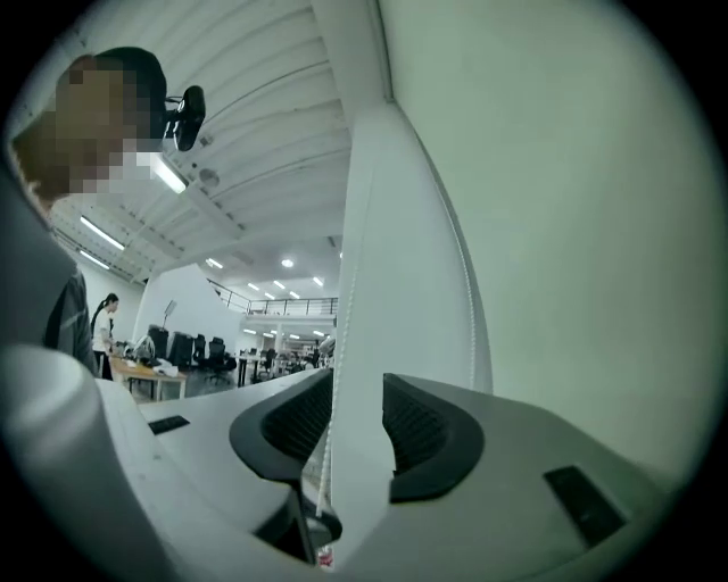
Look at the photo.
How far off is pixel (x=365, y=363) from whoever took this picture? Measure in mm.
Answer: 230
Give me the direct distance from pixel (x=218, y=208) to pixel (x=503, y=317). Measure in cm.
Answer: 252.0
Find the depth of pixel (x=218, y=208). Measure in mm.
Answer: 1583
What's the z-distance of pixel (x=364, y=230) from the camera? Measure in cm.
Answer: 31.8
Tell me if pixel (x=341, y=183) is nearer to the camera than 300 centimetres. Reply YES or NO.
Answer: YES
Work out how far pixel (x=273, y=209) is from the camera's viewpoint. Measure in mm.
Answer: 1713
